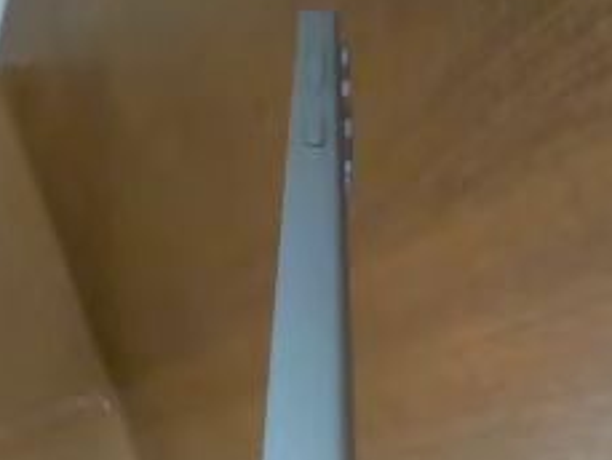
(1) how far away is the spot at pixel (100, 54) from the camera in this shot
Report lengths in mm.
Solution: The spot at pixel (100, 54) sits about 717 millimetres away.
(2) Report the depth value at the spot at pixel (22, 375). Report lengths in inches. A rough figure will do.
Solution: Looks like 36 inches.
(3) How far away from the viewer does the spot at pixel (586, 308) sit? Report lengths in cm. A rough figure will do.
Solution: Around 34 centimetres.
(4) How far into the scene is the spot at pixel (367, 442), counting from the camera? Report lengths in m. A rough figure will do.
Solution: Looks like 0.51 metres.
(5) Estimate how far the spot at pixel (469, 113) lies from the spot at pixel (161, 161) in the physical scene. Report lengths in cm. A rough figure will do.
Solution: The distance is about 35 centimetres.
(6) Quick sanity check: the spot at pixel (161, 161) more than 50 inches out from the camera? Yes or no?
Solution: no
